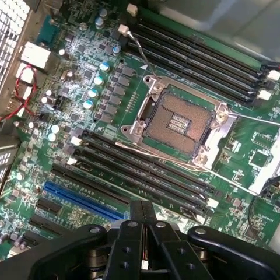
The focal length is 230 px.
> I'd like to know the distance between the square silver processor socket at column 177, row 120 and the green motherboard at column 83, row 82.
A. 19.7 cm
B. 10.3 cm
B
> How much distance separates the camera from the green motherboard at column 83, row 82?
A. 23.2 cm
B. 41.7 cm
A
> how far apart the spot at column 252, row 125 and the spot at column 132, row 253
A. 13.7 cm
B. 20.3 cm
B
> how far away is the square silver processor socket at column 177, row 120 from the camera in this shot
A. 23.7 cm
B. 10.7 cm
C. 15.9 cm
A
> distance from camera to the spot at column 252, row 125?
A. 16.8 cm
B. 11.8 cm
C. 24.0 cm
C
> What is the distance between the camera and the spot at column 41, row 33?
A. 58.5 cm
B. 21.6 cm
C. 96.1 cm
D. 35.6 cm
B
> Tell me the distance from the viewpoint to the spot at column 243, row 49.
A. 47.0 cm
B. 96.1 cm
C. 196.5 cm
D. 23.0 cm
D
